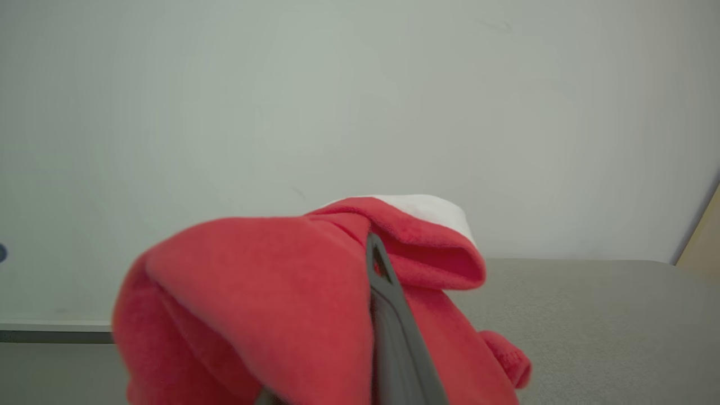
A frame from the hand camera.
Question: How far off is the point at 211,39 from whoever took this picture (inches)?
Answer: Roughly 19.0 inches

Question: What's the z-distance of the point at 330,82 from the camera (inches)?
Answer: Roughly 21.4 inches

Question: In three-dimensional space, how far apart are the point at 211,39 and the point at 84,355 (inches)?
Answer: Roughly 31.0 inches

Question: Depth-wise, the point at 84,355 or the point at 549,333: which comes first?
Answer: The point at 549,333

Question: Say the depth of the point at 513,99. Use inches.
Answer: Roughly 23.8 inches

Question: What depth would a depth sensor at the camera report for the point at 145,235 (inches)?
Answer: Roughly 23.2 inches

Question: distance camera the point at 127,200
Use inches.
Answer: Roughly 21.9 inches

